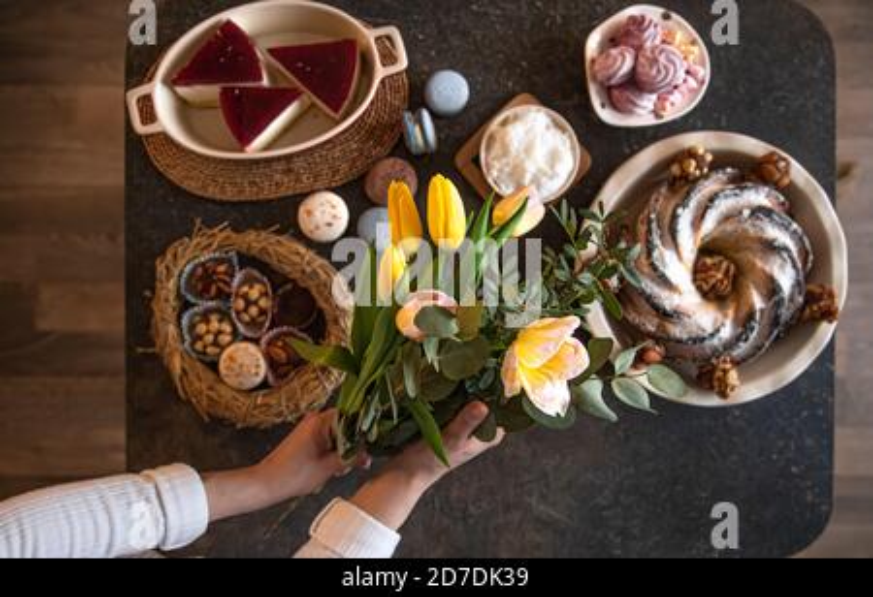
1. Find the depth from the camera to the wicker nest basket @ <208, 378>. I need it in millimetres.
Close to 1470mm.
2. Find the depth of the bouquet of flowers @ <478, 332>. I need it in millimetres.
Close to 1085mm.
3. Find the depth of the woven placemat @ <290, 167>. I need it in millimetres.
Close to 1494mm.
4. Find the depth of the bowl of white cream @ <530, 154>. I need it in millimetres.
Close to 1455mm.
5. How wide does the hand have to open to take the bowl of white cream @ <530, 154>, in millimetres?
111mm or so.
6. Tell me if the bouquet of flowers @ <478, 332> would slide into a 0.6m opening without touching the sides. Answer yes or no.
yes
